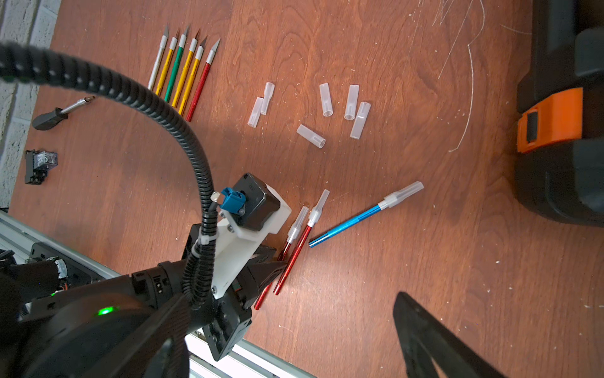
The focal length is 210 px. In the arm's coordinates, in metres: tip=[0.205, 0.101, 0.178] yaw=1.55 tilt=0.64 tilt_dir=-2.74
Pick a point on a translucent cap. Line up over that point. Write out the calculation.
Translucent cap: pixel (296, 227)
Where the gripper would land: (334, 246)
Offset right in the picture ≈ -0.046 m
Offset up in the picture ≈ 0.021 m
Picture right, in the arm's axes = (cos(yaw), sin(yaw)) = (cos(1.55), sin(1.55)) = (0.021, 1.000)
Picture up, in the arm's axes = (-sin(yaw), cos(yaw)) = (-1.000, 0.021)
Move = offset right · picture right + offset up · picture up = -0.046 · (0.021, 1.000) + 0.021 · (-1.000, 0.021) = (-0.022, -0.046) m
Goal = tip + move = (0.205, 0.101) + (-0.022, -0.046) = (0.183, 0.055) m
Length of the move = √((-0.022)² + (-0.046)²) = 0.051 m
Already lined up (within 0.02 m)? 0.051 ≥ 0.02, so no
